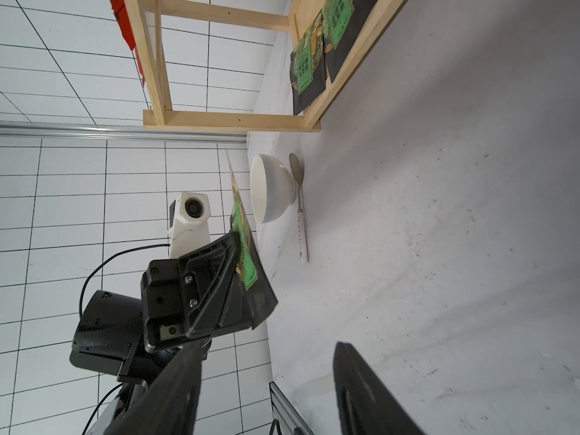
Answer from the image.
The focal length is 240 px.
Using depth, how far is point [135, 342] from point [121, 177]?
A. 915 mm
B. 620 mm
B
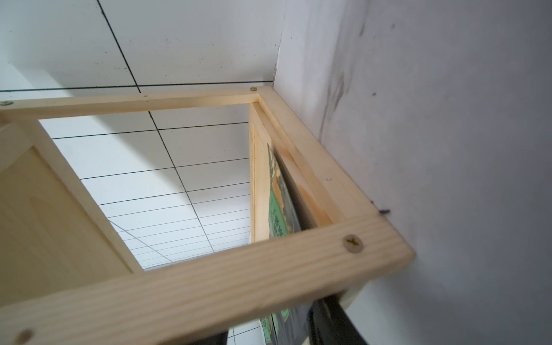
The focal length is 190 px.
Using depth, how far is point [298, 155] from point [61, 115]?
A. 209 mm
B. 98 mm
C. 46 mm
A
